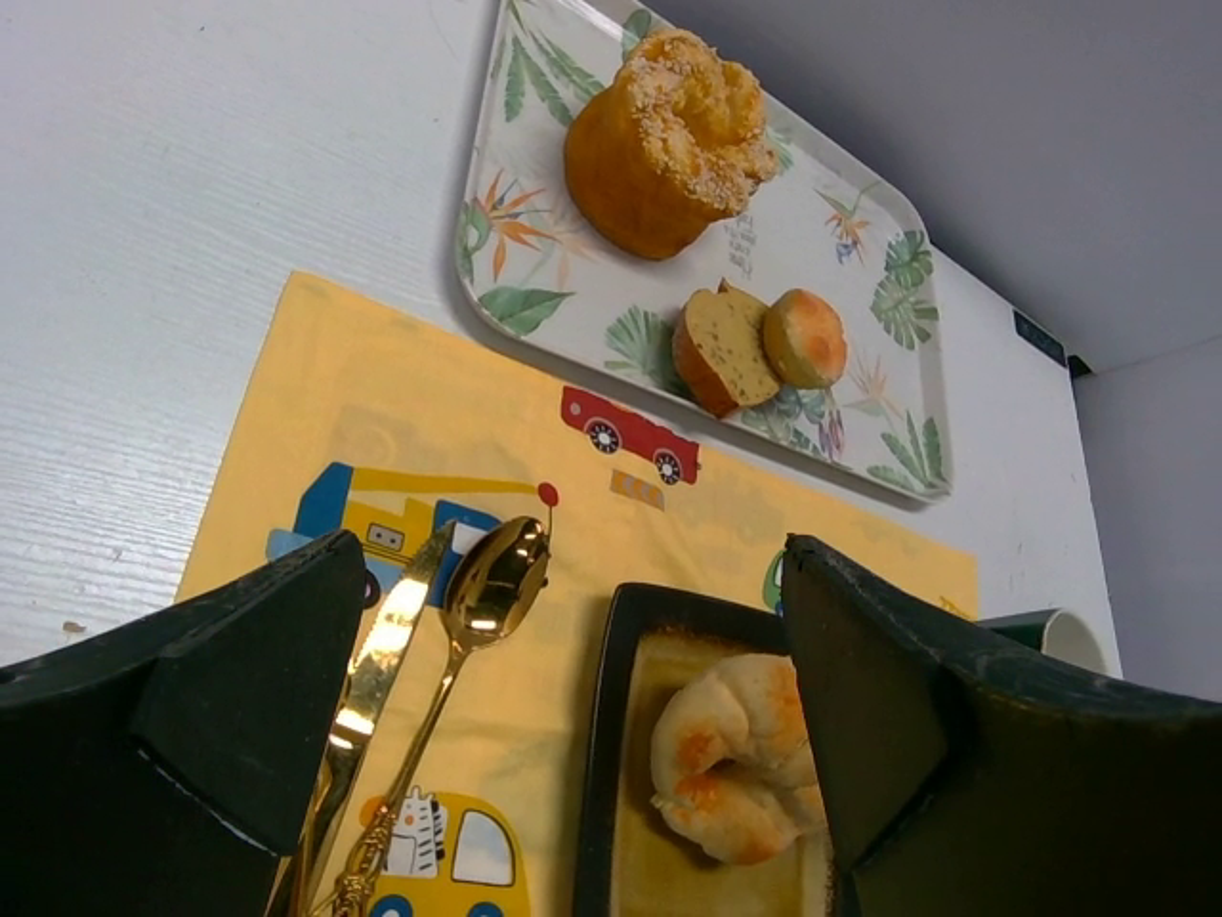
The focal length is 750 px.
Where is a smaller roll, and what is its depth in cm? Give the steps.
Pixel: (806, 337)
Opposite edges: (804, 291), (804, 388)
Apparent size = 388 - 291 = 97 px
Real size ≈ 6.2 cm
Distance = focal length * real size / apparent size = 750 * 6.2 / 97 = 47.9 cm
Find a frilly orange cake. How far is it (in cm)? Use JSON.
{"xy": [665, 140], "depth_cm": 40.7}
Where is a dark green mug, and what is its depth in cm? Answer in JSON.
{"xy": [1047, 631], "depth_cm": 44.6}
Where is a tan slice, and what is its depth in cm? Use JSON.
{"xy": [711, 350], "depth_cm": 44.4}
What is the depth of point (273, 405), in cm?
33.2
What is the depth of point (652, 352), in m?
0.467
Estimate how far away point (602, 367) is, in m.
0.431
